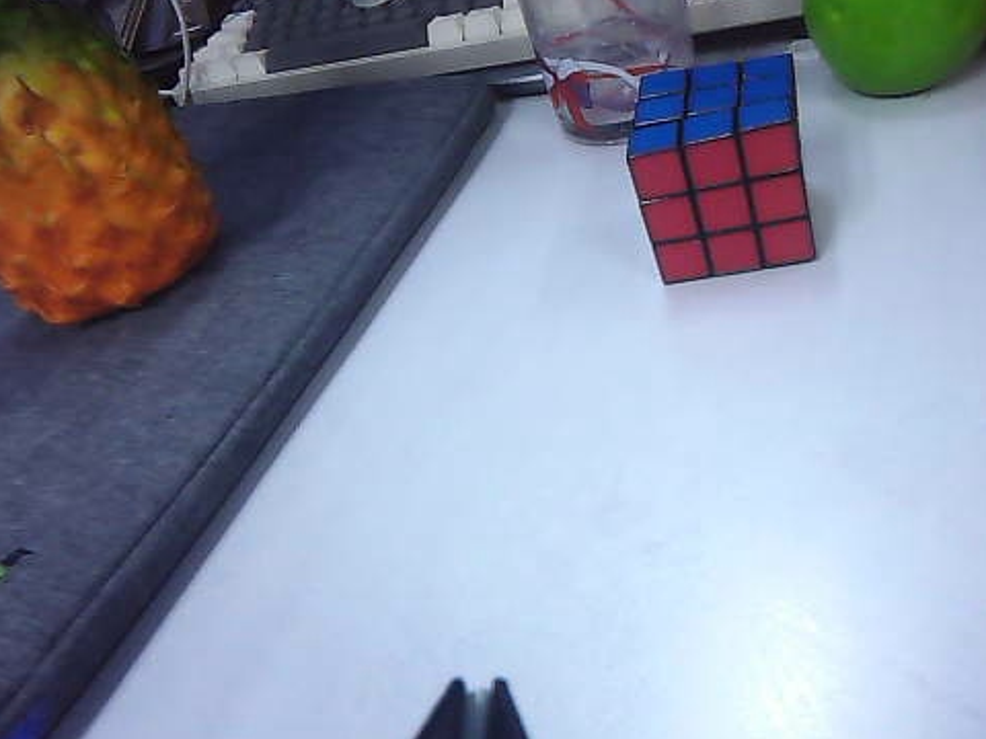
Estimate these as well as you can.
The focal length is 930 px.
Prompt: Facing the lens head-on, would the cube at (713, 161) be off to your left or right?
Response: Left

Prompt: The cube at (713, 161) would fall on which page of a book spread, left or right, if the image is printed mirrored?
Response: Left

